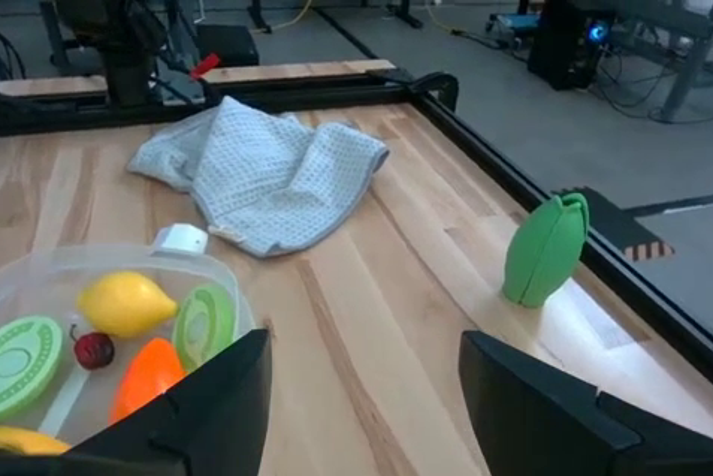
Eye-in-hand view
The yellow lemon, relative to the gripper: left side or right side?
left
If we only count the gripper's forward direction, how far is the yellow lemon from the fingertips in centimeters? Leave out the unit.
18
